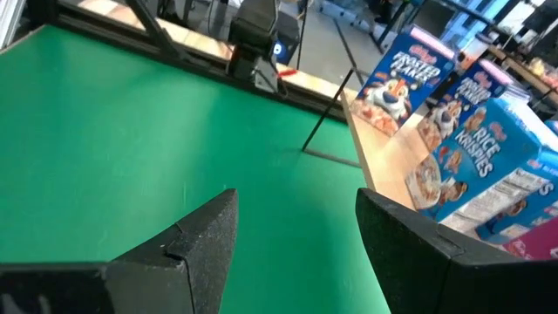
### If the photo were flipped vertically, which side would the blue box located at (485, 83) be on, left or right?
right

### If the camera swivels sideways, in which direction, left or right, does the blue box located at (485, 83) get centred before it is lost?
right

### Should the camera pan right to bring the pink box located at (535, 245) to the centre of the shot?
yes

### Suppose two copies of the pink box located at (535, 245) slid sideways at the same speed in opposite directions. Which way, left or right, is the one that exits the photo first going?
right

